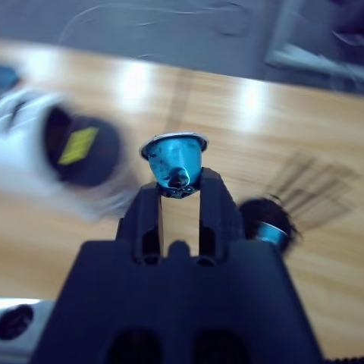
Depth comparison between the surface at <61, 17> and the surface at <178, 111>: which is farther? the surface at <61, 17>
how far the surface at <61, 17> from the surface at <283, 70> 1.88 m
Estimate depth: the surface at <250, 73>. 1.66 m
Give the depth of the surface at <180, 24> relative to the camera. 1.88 m
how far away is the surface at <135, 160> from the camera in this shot 0.45 m
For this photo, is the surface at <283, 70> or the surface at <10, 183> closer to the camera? the surface at <10, 183>
